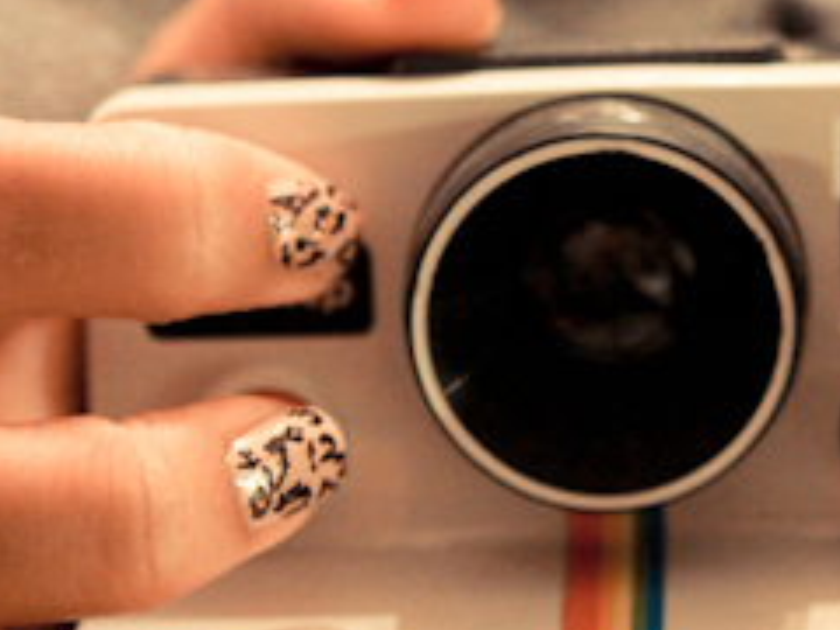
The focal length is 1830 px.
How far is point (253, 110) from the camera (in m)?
0.187
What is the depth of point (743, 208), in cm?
17.9
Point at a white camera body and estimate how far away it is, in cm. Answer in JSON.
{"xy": [729, 523], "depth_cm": 19.7}
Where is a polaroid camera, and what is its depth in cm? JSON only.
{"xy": [610, 593], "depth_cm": 18.7}
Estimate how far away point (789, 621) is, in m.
0.184
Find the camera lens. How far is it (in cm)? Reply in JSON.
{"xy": [607, 302], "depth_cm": 19.0}
